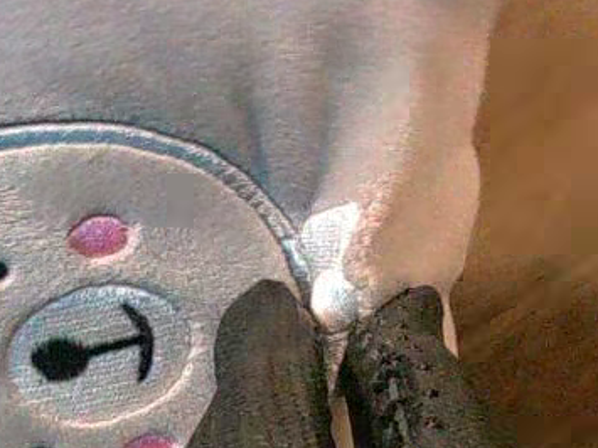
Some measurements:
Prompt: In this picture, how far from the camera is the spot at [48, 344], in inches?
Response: 3.8

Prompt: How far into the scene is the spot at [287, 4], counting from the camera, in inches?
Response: 3.7

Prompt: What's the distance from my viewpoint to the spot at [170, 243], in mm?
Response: 96

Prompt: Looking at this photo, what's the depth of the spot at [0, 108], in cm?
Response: 8.6

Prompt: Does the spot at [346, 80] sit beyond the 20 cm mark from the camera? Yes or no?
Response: no

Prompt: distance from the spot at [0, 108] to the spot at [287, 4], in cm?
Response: 4.0

